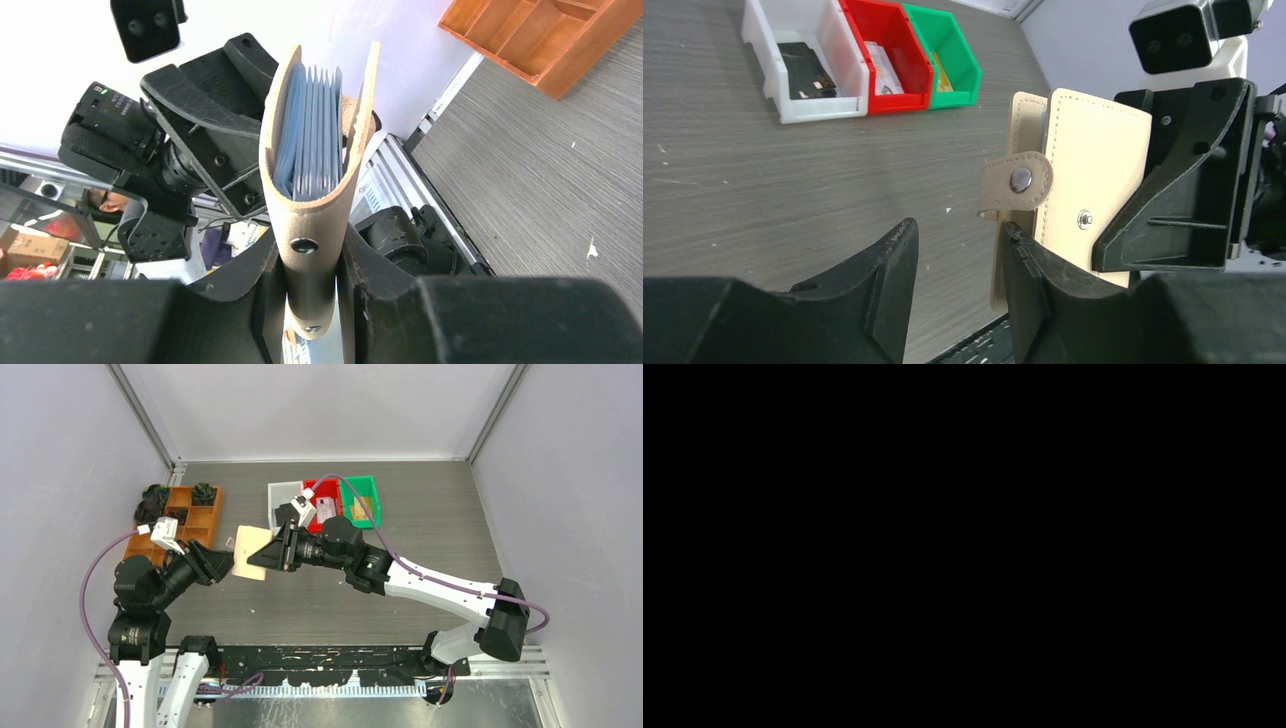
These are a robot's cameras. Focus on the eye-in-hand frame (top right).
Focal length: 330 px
Which is at a greater distance from the camera, the pale card located at (x=884, y=72) or pixel (x=999, y=194)? Answer in a sentence. -> The pale card located at (x=884, y=72) is the more distant one.
what is distance of pixel (x=1155, y=309) to the camera
Tell me briefly. -> Roughly 3.5 cm from the viewpoint.
Tell me: pixel (x=1139, y=131) or pixel (x=678, y=69), which is nearer the camera? Answer in a sentence. -> The closer one is pixel (x=1139, y=131).
Depth ordering question: pixel (x=888, y=311) in front of pixel (x=724, y=177) relative to the camera? Reply YES or NO. -> YES
how far between pixel (x=1224, y=15) and the pale card located at (x=884, y=72)
Answer in a sentence. -> That's roughly 49.7 cm.
From this vantage point, how far off is pixel (x=1224, y=15)? Tell me briefly. -> Close to 17.8 cm.
I'd like to know the distance between pixel (x=724, y=177) and pixel (x=1139, y=131). Tell me briefly. -> ~42.0 cm
Using depth, how far is pixel (x=678, y=69) from pixel (x=999, y=194)? Tell me briefly. -> Best guess: 45.7 cm.
